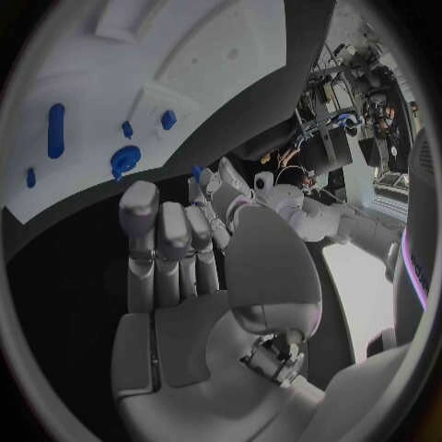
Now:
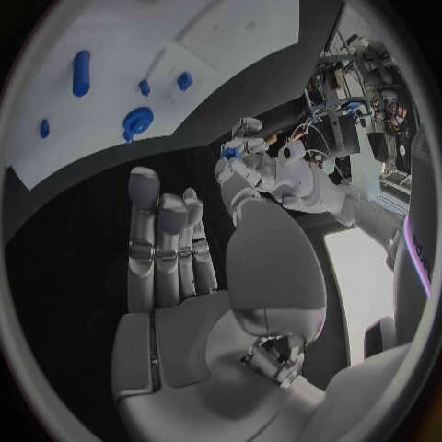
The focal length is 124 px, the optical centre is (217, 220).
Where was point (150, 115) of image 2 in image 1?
[137, 153]
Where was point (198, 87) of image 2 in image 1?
[184, 122]
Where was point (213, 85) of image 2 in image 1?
[199, 118]
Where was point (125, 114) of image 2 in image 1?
[112, 154]
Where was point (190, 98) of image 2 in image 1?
[176, 133]
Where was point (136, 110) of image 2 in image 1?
[122, 150]
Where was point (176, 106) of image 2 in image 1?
[163, 141]
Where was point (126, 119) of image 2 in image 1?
[113, 158]
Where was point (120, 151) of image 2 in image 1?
[111, 185]
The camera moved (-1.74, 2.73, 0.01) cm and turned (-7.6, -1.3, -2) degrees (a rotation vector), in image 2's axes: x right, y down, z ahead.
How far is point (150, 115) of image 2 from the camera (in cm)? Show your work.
Match in image 1: (137, 153)
Lens distortion: too large to triangulate
Depth by eye ~ 17.8 cm
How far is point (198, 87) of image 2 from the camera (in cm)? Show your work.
Match in image 1: (184, 122)
Lens distortion: too large to triangulate
Depth by eye ~ 18.7 cm
